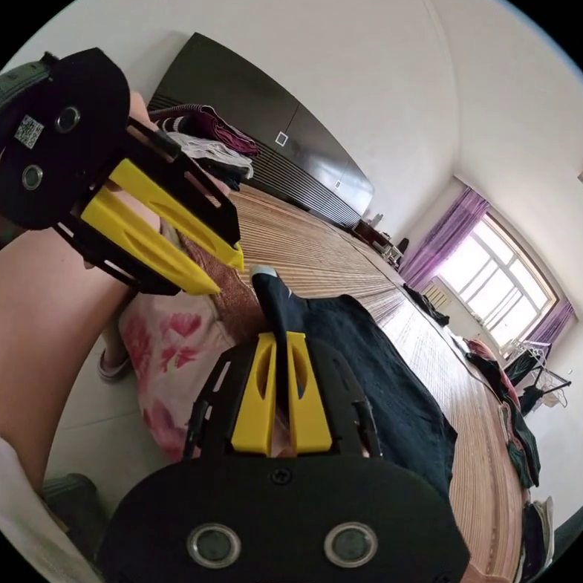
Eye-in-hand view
From this vantage point, how far off is the spot at (384, 278) (millimeters)? No need to be exact. Answer in JSON.
Answer: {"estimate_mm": 1251}
Please determine how far apart the spot at (120, 292) and the spot at (465, 248) are. Give it in millimeters. No need to be exact. Answer in JSON.
Answer: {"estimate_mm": 5835}
Find the depth of the spot at (306, 356). Give it in millimeters. No need to be exact. Answer in JSON.
Answer: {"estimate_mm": 92}
Based on this photo, what's the distance between the spot at (316, 183) and the spot at (126, 322) (millimeters)? No need to be exact. Answer in JSON.
Answer: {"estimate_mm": 1921}
Am I right that the spot at (305, 428) is closer to the camera than the spot at (465, 248), or not? Answer in JSON.
Answer: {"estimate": true}
Say whether the spot at (126, 322) is located less than 430mm from the camera that shot this. Answer in JSON.
Answer: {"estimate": true}
